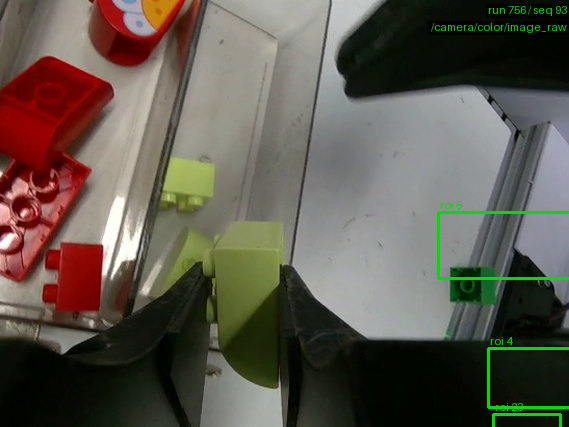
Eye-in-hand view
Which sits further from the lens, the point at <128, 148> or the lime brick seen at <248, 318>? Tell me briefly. The point at <128, 148> is the more distant one.
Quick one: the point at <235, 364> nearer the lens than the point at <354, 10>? yes
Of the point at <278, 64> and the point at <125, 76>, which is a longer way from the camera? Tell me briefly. The point at <278, 64> is more distant.
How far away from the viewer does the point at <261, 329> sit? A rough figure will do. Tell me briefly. Around 5 inches.
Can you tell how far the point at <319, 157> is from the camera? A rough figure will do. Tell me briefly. Depth: 13 inches.
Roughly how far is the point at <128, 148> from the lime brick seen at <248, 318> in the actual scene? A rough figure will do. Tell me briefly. About 6 inches apart.
